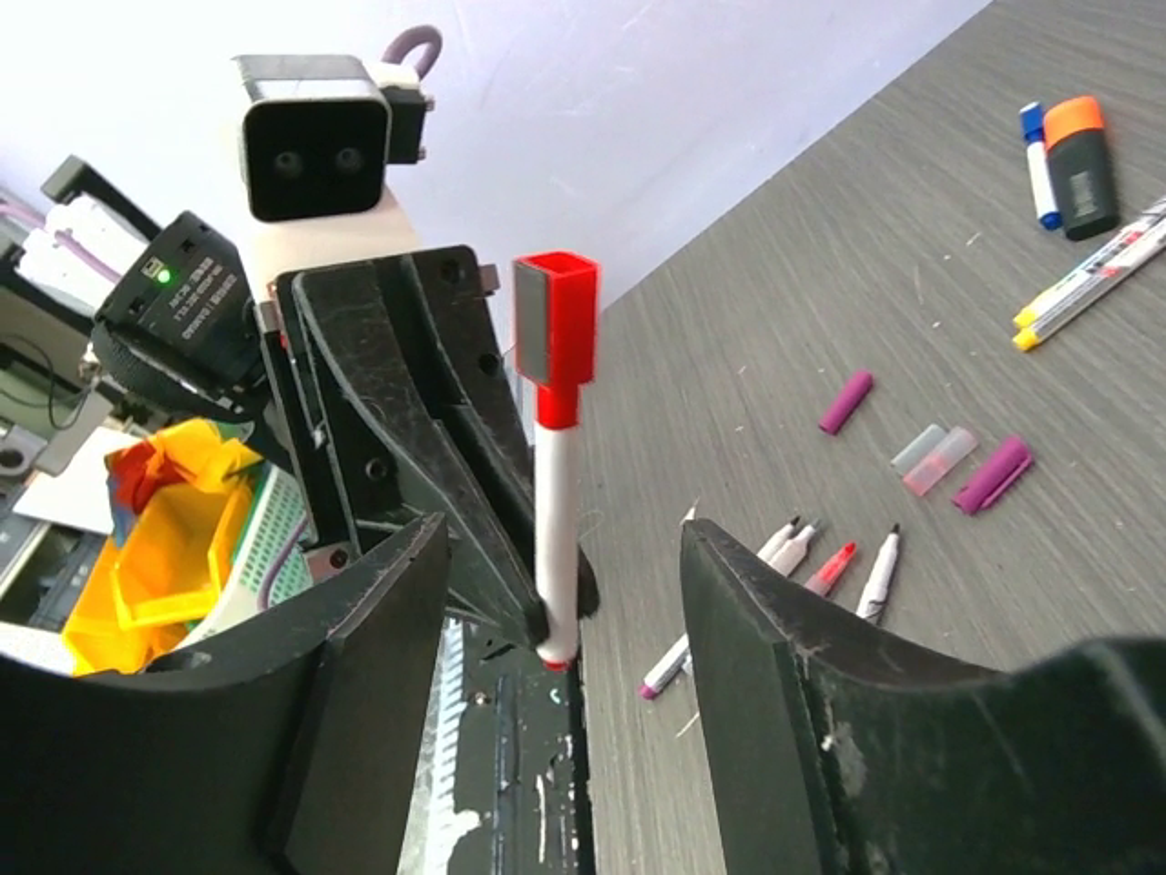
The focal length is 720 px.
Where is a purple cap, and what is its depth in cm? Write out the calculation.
Pixel: (860, 383)
Edges: (824, 431), (868, 373)
Size in the image = √((868 - 824)² + (431 - 373)²) = 73 px
Real size ≈ 4.3 cm
Depth = focal length · real size / size in the image = 720 · 4.3 / 73 = 42.4 cm
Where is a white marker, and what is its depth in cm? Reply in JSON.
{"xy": [871, 602], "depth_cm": 33.9}
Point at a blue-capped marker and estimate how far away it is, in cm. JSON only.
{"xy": [1033, 113], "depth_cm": 44.4}
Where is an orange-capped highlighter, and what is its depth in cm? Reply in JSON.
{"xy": [1075, 126], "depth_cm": 40.9}
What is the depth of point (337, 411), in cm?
20.9
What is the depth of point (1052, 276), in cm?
38.2
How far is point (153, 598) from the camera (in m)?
0.79
